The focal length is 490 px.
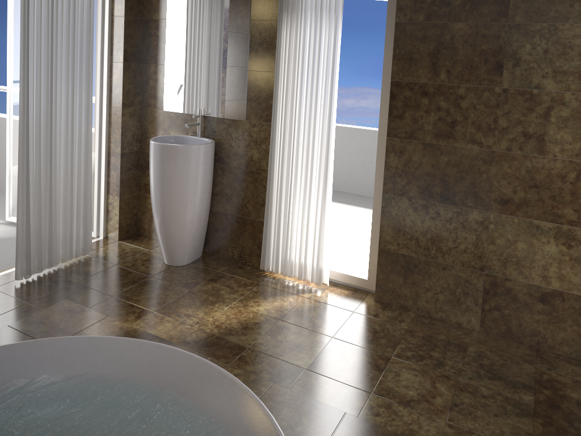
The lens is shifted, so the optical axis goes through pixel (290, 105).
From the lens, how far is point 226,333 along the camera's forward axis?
8.84 feet

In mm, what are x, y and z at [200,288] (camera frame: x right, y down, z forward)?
(-591, 1197, 3200)

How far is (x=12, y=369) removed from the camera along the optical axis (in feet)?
6.87

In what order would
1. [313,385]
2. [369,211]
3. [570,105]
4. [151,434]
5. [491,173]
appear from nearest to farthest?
1. [151,434]
2. [313,385]
3. [570,105]
4. [491,173]
5. [369,211]

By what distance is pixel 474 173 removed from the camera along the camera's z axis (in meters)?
2.83

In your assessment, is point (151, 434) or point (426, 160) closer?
point (151, 434)

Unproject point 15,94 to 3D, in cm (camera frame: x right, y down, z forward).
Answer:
(-233, -9, 416)

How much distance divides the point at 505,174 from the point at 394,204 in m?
0.68

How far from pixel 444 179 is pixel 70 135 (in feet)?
8.19

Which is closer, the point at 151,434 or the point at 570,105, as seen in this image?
the point at 151,434

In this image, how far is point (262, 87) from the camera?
11.4 feet

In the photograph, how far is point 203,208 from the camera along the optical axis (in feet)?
11.5

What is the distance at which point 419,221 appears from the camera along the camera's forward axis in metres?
2.99

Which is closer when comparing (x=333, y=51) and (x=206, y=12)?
(x=333, y=51)

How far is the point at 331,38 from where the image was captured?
10.5ft

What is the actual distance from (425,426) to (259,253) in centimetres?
170

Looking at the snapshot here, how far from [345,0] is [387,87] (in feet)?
49.1

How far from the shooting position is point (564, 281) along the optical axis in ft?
8.67

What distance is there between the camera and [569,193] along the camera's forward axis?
8.57ft

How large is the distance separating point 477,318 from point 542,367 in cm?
40

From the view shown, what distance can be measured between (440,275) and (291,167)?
114cm

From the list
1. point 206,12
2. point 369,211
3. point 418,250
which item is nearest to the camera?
point 418,250

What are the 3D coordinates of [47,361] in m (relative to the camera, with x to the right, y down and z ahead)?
(-1.07, 1.12, 2.15)
